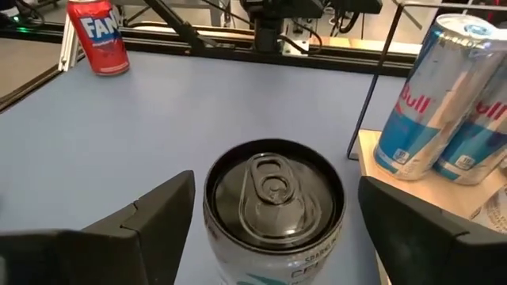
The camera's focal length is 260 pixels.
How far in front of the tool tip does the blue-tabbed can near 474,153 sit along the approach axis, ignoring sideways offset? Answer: Close to 10.7 centimeters.
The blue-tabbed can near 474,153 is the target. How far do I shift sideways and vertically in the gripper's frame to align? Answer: Move 17.7 centimeters to the right and 2.9 centimeters down.
